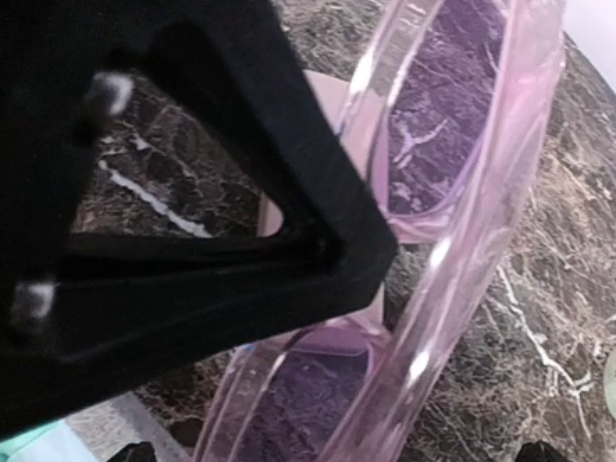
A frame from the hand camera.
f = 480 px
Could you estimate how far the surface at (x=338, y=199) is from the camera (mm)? approx. 71 mm
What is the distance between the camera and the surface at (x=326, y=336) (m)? approx. 0.257 m
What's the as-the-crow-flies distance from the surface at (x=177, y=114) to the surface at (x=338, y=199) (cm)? approx. 22.9 cm
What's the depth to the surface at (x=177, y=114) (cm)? approx. 27.4 cm
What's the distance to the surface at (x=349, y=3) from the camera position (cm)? approx. 35.7 cm
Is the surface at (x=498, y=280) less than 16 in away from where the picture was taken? yep
